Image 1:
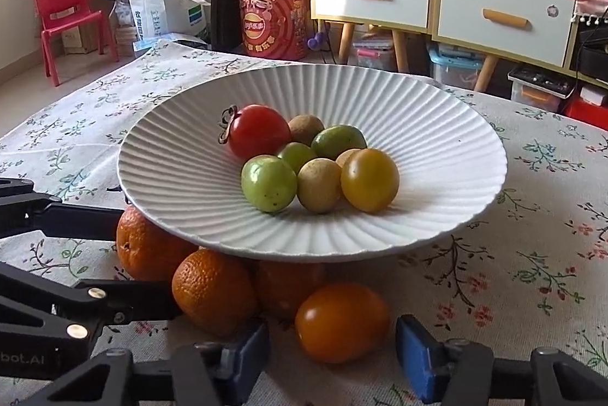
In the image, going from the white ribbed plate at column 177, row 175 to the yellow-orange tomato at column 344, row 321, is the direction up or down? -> down
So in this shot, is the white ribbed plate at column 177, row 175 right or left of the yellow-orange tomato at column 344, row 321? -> left
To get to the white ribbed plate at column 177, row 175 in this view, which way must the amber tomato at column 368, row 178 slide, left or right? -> left
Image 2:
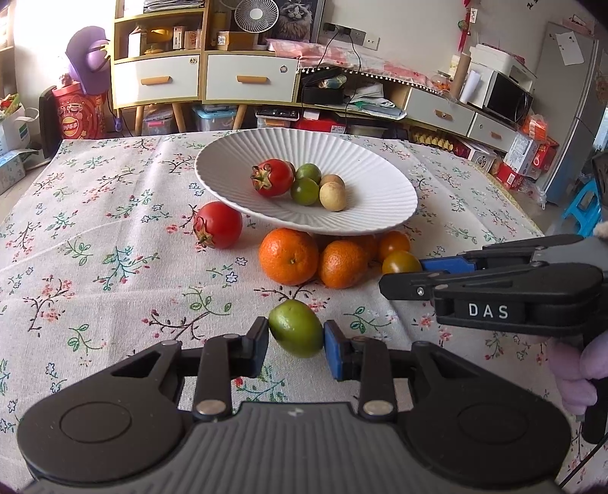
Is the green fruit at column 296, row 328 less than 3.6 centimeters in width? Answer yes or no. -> yes
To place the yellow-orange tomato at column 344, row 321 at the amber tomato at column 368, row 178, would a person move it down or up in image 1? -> up
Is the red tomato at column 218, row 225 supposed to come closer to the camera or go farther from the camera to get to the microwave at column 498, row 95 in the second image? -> farther
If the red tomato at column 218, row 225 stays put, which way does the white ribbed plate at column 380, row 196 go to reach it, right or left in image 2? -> left
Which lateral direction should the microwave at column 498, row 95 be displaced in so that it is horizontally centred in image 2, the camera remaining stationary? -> left
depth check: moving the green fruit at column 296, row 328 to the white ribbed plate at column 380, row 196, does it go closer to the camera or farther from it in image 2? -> farther
